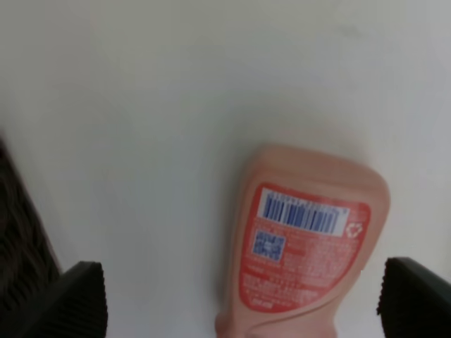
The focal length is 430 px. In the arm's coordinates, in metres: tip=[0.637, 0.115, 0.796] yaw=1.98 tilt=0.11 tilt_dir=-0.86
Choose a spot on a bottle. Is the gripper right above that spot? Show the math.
Bottle: pixel (303, 246)
Spot straight below the gripper: (250, 196)
Offset right in the image: about 0.021 m
Offset up in the image: about -0.015 m
Image right, in the arm's axes = (cos(yaw), sin(yaw)) = (cos(1.98), sin(1.98)) = (-0.398, 0.917)
Image up, in the arm's axes = (-sin(yaw), cos(yaw)) = (-0.917, -0.398)
Move = offset right * image right + offset up * image up = 0.021 * (-0.398, 0.917) + (-0.015) * (-0.917, -0.398) = (0.005, 0.025) m
New position = tip + move = (0.637, 0.115) + (0.005, 0.025) = (0.642, 0.140) m
Length of the move = sqrt(0.005^2 + 0.025^2) = 0.025 m
Lined up (within 0.02 m)? 0.025 >= 0.02, so no
